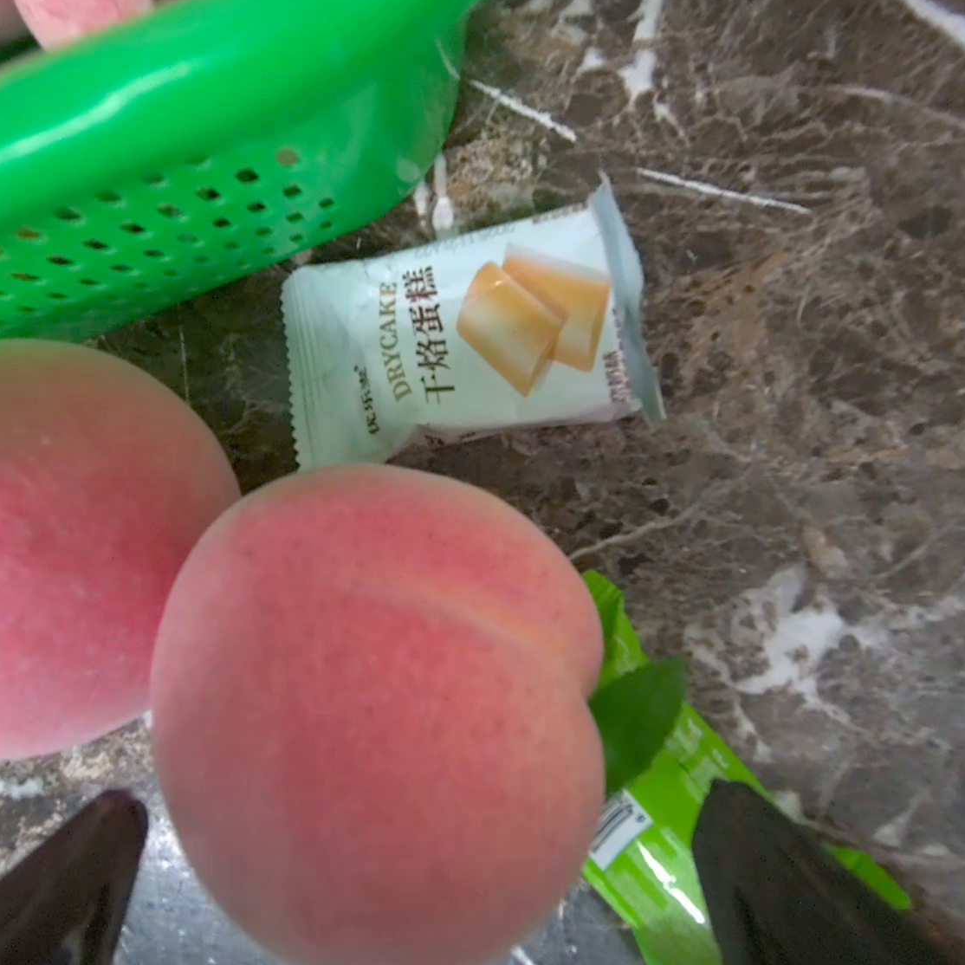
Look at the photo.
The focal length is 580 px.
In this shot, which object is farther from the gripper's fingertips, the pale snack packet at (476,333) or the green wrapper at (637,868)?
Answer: the pale snack packet
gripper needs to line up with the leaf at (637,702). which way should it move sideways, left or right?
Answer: right
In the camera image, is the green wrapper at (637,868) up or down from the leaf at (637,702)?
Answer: down
